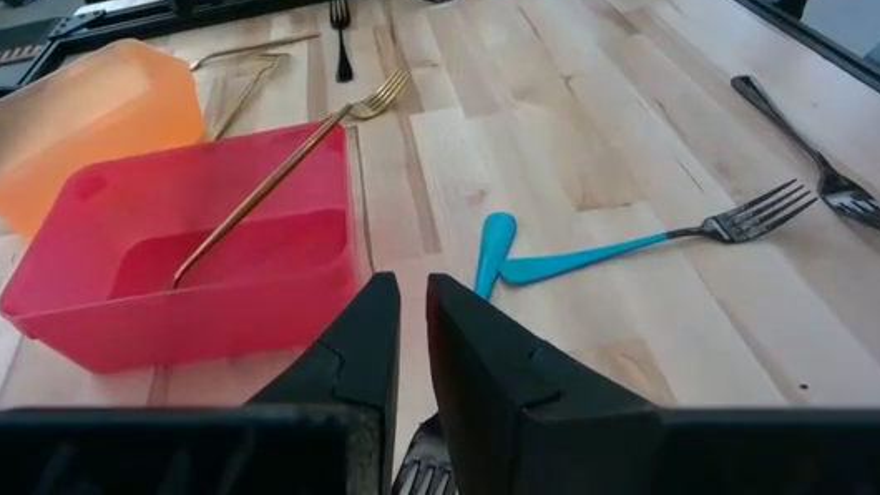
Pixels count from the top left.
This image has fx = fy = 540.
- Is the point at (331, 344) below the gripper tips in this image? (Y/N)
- Y.
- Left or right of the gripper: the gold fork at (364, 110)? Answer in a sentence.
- With respect to the fingers, the gold fork at (364, 110) is located on the left.
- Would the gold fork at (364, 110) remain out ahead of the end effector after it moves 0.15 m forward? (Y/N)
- Y
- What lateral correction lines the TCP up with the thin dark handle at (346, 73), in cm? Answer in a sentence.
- The lateral move that lines the hand up with the thin dark handle at (346, 73) is 2.8 cm left.
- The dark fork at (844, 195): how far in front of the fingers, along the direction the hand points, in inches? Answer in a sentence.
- Only counting the approach direction, the dark fork at (844, 195) is forward of the fingertip plane by 7.7 in.
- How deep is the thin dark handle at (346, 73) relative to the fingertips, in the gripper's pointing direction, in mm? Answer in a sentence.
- The axial distance from the jaws to the thin dark handle at (346, 73) is 432 mm.
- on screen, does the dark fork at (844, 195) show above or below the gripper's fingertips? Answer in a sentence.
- The dark fork at (844, 195) appears above the gripper's fingertips in the image.
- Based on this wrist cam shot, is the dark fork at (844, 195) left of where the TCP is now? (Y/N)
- N
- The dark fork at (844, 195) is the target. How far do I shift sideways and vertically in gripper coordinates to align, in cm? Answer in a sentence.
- In the gripper's own frame, pointing the fingers straight at the dark fork at (844, 195) calls for a shift of 26.7 cm right and 4.6 cm down.
